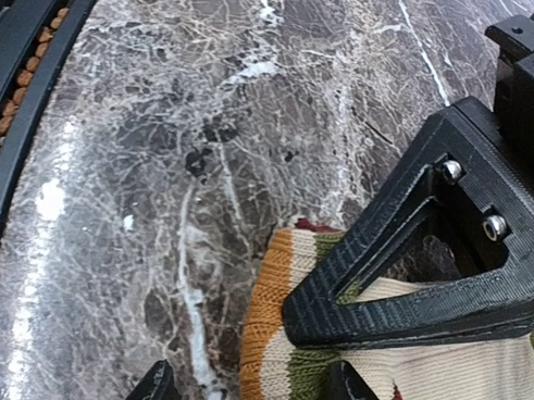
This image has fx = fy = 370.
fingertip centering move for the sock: Right 8.2cm, then down 4.3cm.
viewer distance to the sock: 12.4cm.
